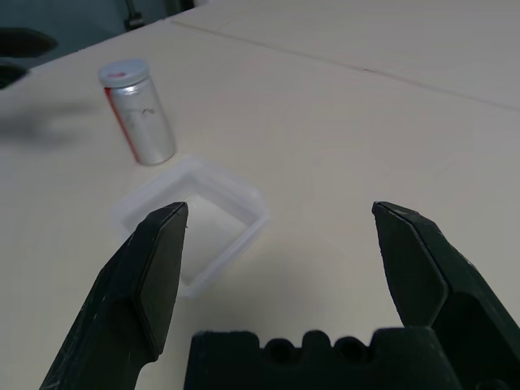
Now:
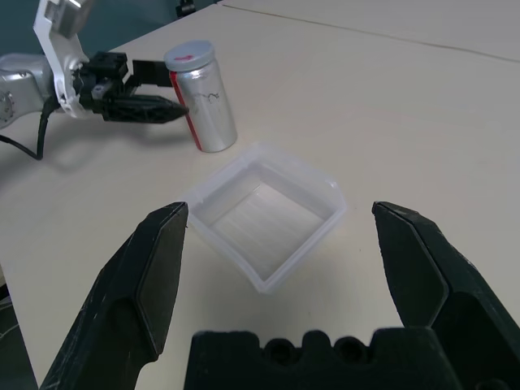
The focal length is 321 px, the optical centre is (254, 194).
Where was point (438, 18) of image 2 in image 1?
[360, 46]
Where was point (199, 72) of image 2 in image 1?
[133, 89]
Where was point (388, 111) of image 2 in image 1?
[312, 128]
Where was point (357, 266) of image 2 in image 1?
[274, 267]
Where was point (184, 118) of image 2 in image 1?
[120, 131]
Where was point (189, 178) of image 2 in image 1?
[125, 189]
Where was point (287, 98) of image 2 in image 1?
[223, 114]
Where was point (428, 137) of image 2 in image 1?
[344, 151]
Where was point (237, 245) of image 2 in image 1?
hidden
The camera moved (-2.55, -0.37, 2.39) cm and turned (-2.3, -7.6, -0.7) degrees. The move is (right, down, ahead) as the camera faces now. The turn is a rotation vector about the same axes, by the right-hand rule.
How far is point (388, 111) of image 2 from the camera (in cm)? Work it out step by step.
Match in image 1: (312, 128)
Lens distortion: small
With the camera's turn undone = (312, 128) rotated by (2.3, 7.6, 0.7) degrees = (359, 113)
Parallax in x = 359 - 388 = -29 px
Pixels from centre = 359 - 254 = 105 px
Depth = (focal length * move right - pixels from centre * move ahead) / parallax = (321 * (-2.55) - 105 * 2.39) / (-29) = (-818.55 - 250.95) / (-29) = -1069.5 / (-29) = 36.9 cm
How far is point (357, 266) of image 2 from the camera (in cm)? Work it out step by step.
Match in image 1: (274, 267)
Lens distortion: small
With the camera's turn undone = (274, 267) rotated by (2.3, 7.6, 0.7) degrees = (316, 255)
Parallax in x = 316 - 357 = -41 px
Pixels from centre = 316 - 254 = 62 px
Depth = (focal length * move right - pixels from centre * move ahead) / parallax = (321 * (-2.55) - 62 * 2.39) / (-41) = (-818.55 - 148.18) / (-41) = -966.73 / (-41) = 23.6 cm
